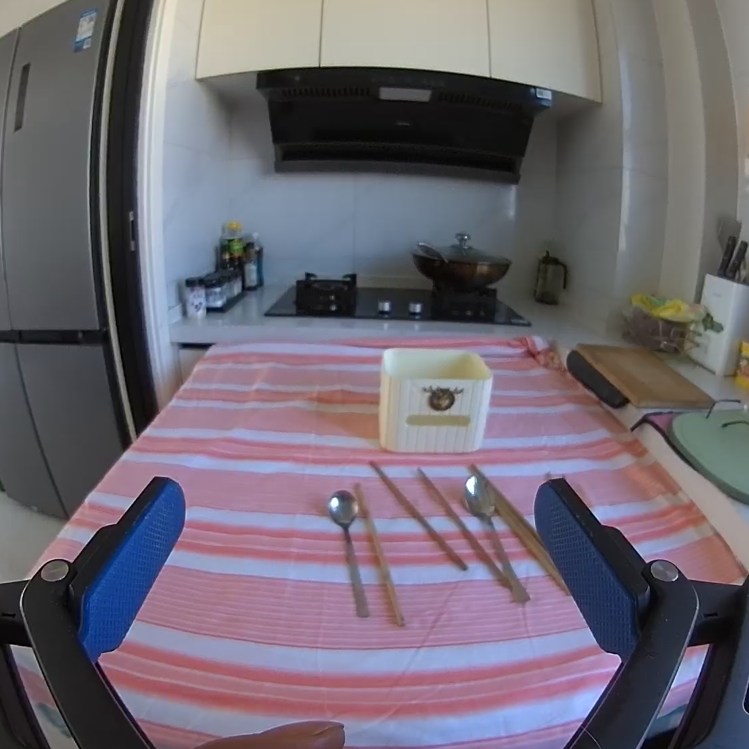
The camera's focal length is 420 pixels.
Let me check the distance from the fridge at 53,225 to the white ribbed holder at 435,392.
1088 mm.
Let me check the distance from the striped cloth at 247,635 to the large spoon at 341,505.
202 mm.
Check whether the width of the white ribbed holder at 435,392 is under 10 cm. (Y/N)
N.
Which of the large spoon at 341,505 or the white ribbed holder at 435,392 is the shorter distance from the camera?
The large spoon.
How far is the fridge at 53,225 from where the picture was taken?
882 mm.
